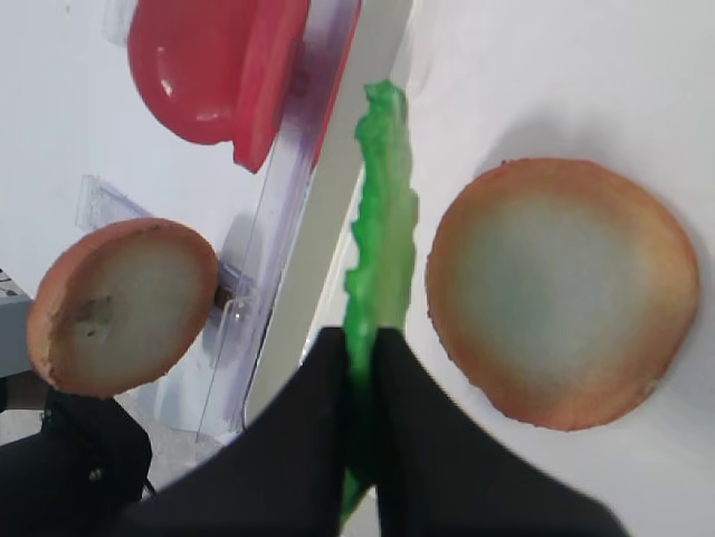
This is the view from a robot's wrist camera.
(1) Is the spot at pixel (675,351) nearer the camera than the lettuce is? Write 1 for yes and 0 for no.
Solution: 0
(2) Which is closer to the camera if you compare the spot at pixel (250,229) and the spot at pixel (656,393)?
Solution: The spot at pixel (656,393)
